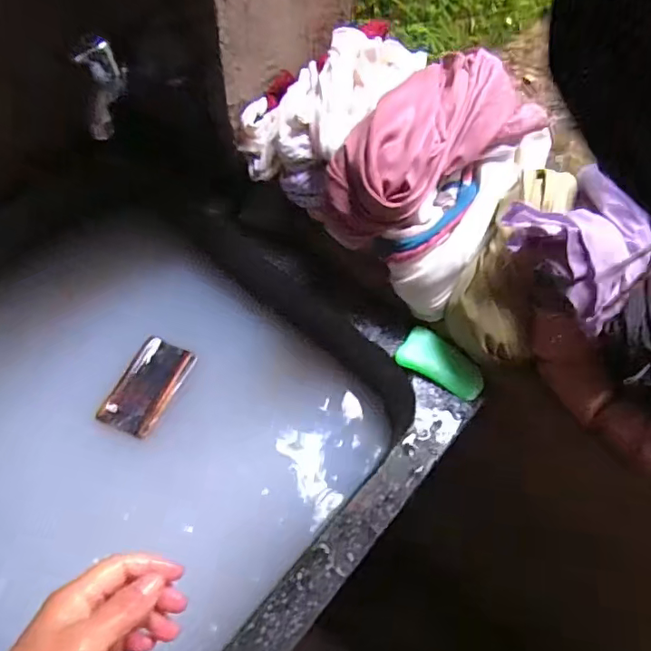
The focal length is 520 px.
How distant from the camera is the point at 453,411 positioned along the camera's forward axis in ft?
1.68

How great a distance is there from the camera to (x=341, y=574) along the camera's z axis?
0.42 metres

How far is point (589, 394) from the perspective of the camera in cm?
47.2

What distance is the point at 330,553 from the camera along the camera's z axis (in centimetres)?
43.3

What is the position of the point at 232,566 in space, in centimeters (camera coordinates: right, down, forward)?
(-12.1, 31.2, 66.9)

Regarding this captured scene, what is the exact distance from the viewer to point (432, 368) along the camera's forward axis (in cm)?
52.2

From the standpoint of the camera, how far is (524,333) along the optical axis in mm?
463

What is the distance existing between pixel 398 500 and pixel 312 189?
0.31 m

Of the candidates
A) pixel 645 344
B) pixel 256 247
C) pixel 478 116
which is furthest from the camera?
pixel 256 247

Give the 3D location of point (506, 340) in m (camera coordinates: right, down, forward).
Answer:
(0.163, 0.013, 0.465)

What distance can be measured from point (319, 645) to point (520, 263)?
1008mm

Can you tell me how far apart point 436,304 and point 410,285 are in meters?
0.04

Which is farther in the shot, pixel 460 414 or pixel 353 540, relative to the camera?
pixel 460 414

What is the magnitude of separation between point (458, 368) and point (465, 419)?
2.00 inches

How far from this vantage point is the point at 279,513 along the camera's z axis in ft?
2.29

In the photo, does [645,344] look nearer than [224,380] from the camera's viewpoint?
Yes

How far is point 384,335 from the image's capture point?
549 mm

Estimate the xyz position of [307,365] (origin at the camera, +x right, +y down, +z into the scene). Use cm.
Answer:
(-2.4, 5.4, 69.1)

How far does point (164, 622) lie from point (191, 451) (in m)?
0.32

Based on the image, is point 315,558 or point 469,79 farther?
point 469,79

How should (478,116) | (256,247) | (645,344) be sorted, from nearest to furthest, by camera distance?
(645,344) < (478,116) < (256,247)

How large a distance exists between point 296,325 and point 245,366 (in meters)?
0.09

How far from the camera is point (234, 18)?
46.6 cm
